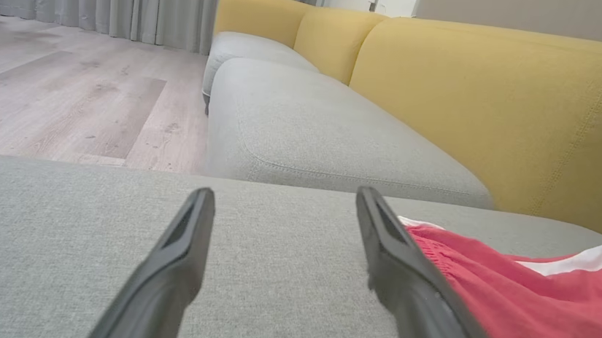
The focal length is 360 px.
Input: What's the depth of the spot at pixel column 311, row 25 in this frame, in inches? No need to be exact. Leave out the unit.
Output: 93
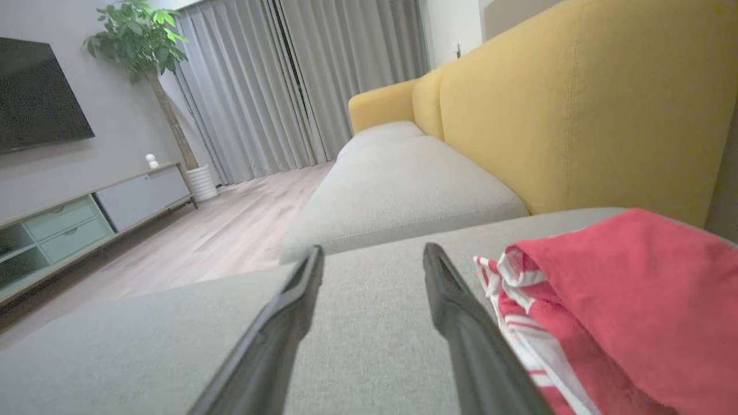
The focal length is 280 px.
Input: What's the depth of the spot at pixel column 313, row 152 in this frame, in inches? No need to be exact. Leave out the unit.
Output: 142
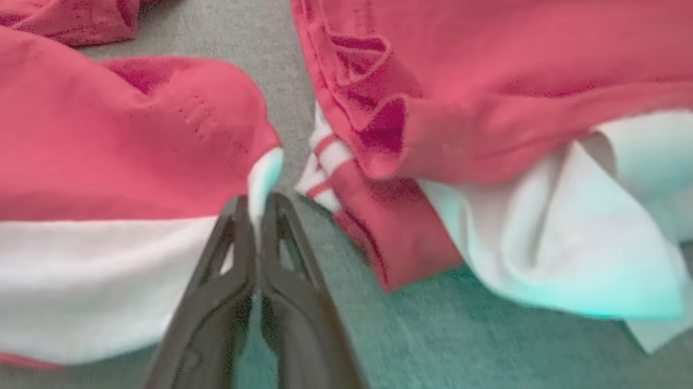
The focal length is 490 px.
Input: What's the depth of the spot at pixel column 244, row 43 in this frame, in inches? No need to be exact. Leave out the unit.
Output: 8
